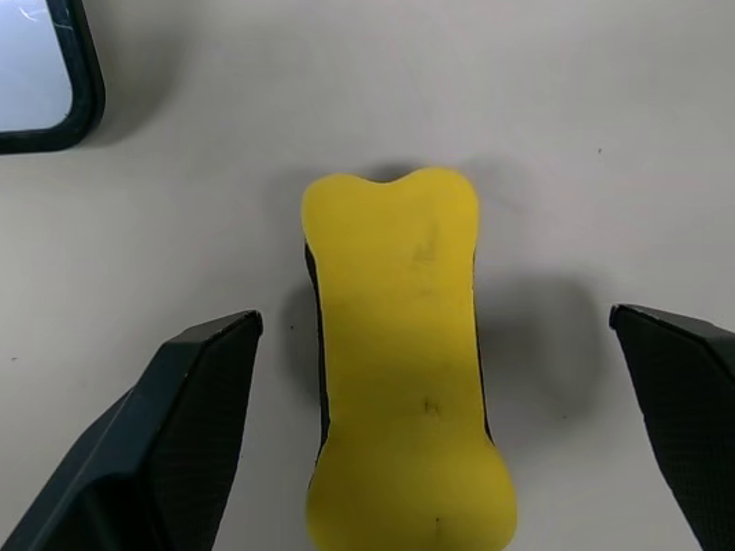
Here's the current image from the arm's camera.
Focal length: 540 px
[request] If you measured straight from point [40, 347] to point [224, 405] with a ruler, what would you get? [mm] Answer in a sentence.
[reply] Point [40, 347] and point [224, 405] sit about 59 millimeters from each other.
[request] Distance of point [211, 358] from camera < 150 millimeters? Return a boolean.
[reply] True
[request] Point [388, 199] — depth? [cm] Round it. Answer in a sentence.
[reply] Relative to the camera, point [388, 199] sits at a depth of 10 centimeters.
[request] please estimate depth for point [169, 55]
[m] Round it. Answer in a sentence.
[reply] The distance from the camera to point [169, 55] is 0.11 meters.
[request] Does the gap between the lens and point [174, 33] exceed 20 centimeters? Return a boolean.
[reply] False
